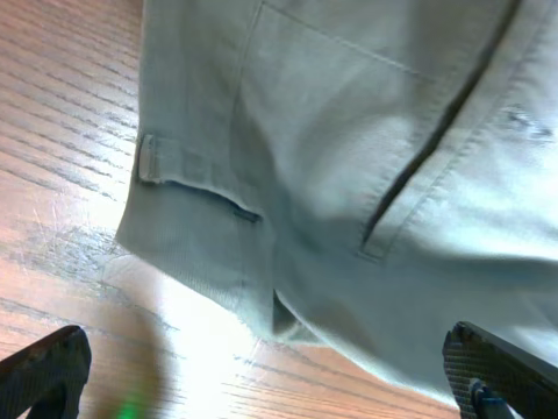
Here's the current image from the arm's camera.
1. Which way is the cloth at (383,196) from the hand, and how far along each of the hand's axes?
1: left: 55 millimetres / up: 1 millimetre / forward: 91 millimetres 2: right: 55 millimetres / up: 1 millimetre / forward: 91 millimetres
2
